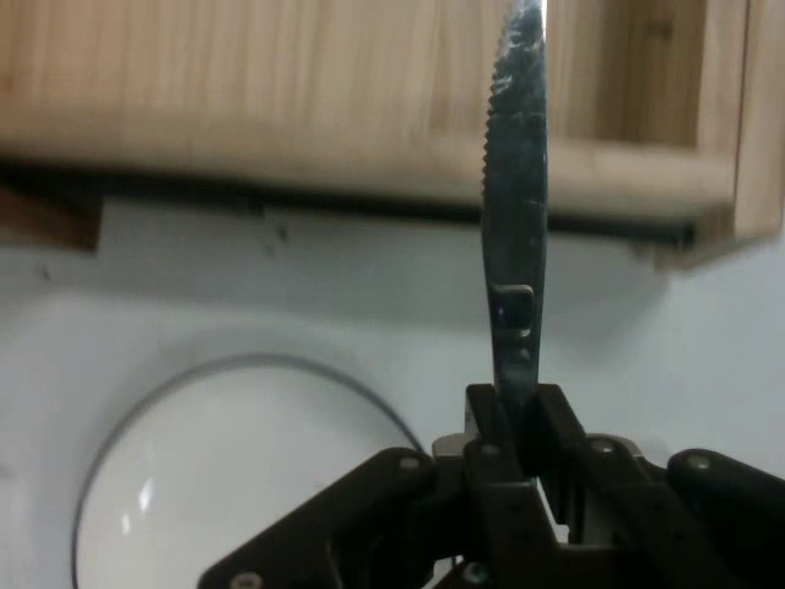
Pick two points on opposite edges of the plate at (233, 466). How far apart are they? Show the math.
Real span ≈ 15.1 cm
Edges: (74, 549), (352, 379)
Apparent span = √((352 - 74)² + (549 - 379)²) = 326 px
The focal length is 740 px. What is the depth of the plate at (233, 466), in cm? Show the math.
Depth = focal length × real span / apparent span = 740 × 15.1 / 326 = 34.3 cm
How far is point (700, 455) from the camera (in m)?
0.135
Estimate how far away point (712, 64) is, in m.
0.269
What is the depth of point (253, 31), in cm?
39.0
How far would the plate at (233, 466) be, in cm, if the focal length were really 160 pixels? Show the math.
Depth = focal length × real span / apparent span = 160 × 15.1 / 326 = 7.4 cm
